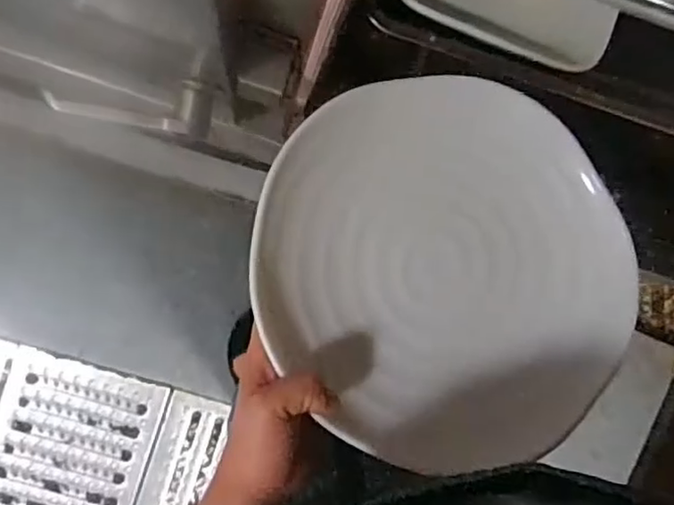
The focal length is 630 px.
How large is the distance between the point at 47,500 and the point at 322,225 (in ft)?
3.553

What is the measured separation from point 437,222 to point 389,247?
4.0 cm

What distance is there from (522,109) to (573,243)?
98 mm

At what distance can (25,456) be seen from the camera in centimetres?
120.8

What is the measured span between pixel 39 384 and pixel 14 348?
8.2cm

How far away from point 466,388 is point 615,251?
134mm

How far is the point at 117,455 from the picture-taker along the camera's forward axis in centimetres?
123.3

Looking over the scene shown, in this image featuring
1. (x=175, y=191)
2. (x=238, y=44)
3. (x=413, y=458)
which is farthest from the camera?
(x=175, y=191)

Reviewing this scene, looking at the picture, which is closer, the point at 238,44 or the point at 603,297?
the point at 603,297

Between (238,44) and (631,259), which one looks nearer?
(631,259)

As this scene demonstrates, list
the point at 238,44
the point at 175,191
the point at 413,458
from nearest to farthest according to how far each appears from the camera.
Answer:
the point at 413,458 → the point at 238,44 → the point at 175,191

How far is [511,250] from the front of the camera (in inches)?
17.30

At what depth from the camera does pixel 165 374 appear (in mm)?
1285

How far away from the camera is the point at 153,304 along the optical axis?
128.3cm

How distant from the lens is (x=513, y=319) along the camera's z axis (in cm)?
43.3

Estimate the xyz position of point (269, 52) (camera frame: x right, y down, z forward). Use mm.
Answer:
(-67, -199, 614)

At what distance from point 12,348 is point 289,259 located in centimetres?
99.1

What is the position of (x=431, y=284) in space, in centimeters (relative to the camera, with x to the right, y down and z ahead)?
(6.4, 2.1, 43.3)

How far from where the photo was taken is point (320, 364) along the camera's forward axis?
0.398m

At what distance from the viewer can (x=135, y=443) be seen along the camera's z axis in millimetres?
1234

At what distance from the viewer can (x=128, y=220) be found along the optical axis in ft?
4.110

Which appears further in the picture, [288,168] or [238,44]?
[238,44]

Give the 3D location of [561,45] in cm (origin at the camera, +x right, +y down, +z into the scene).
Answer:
(20.6, -19.0, 57.4)
